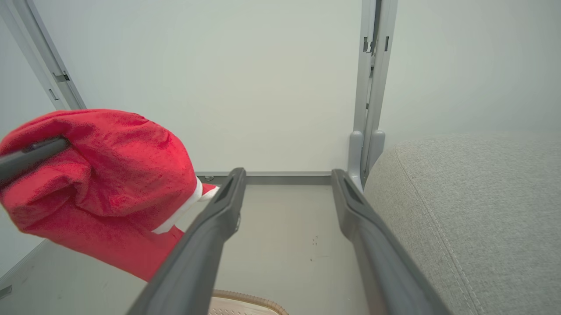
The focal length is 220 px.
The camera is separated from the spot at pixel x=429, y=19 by 51 centimeters.
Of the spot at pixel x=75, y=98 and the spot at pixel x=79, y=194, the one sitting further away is the spot at pixel x=75, y=98.
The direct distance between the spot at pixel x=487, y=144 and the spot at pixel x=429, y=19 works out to 36 centimeters.
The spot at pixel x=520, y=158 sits 29 centimeters from the camera.
